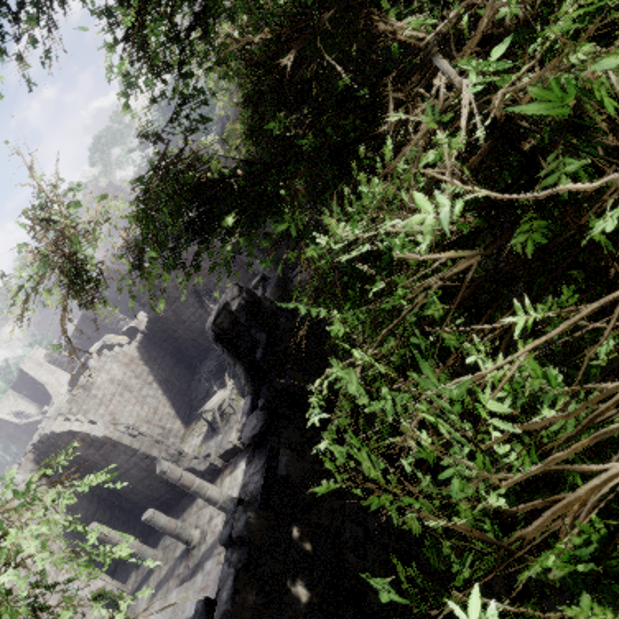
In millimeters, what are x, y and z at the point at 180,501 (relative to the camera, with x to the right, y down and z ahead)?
(-6132, 8798, 24066)

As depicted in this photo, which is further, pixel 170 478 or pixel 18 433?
pixel 18 433

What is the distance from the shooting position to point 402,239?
181cm

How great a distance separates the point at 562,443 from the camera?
1.08m

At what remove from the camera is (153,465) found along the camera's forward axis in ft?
73.6

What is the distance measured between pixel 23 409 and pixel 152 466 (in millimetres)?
31830

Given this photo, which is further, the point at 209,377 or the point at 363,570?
the point at 209,377

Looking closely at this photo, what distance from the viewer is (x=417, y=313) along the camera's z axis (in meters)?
1.84

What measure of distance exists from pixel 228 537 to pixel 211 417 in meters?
20.6

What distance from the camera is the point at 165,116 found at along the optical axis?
2469 inches

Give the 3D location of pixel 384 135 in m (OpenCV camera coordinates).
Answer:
(0.35, -0.86, 2.64)

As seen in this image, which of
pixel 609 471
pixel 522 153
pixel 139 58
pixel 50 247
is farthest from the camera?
pixel 50 247

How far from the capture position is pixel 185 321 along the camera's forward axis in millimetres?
30226

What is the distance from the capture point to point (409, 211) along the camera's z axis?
90.8 inches

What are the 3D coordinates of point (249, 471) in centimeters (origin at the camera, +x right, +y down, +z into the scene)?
(-95, 238, 783)

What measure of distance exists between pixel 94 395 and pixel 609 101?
2929 centimetres

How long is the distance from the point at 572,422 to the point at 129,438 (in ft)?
75.7

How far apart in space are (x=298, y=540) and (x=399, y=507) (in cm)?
214

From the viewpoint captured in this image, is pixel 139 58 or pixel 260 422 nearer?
pixel 139 58

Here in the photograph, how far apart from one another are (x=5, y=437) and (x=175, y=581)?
105 feet

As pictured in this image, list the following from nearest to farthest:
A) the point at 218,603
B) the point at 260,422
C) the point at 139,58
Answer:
the point at 139,58 → the point at 218,603 → the point at 260,422

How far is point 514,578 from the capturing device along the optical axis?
30.7 ft

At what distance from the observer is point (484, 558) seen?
3.69 feet
